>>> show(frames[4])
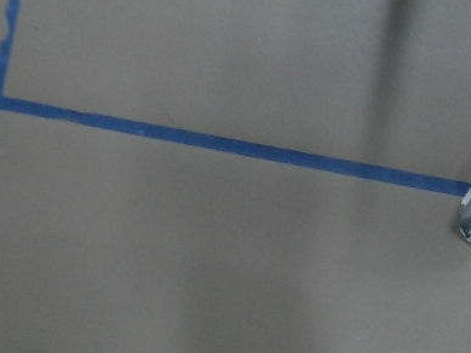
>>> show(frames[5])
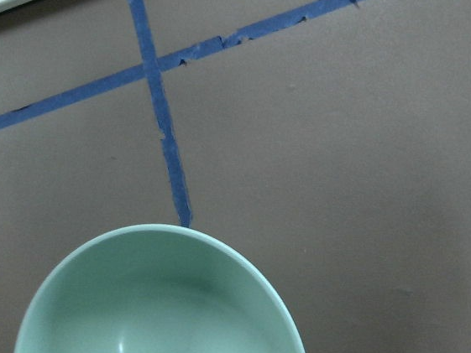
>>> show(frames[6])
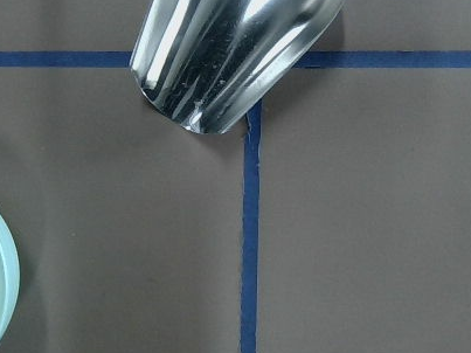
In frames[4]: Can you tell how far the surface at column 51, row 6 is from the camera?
In camera coordinates, the surface at column 51, row 6 has a depth of 41.5 cm.
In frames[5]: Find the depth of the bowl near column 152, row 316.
Along the camera's viewing axis, the bowl near column 152, row 316 is 21.1 cm out.
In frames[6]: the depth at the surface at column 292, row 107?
The estimated depth of the surface at column 292, row 107 from the camera is 33.0 cm.
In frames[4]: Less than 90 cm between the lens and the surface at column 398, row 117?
yes
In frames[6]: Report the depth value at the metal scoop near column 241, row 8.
The scene depth at the metal scoop near column 241, row 8 is 30.8 cm.
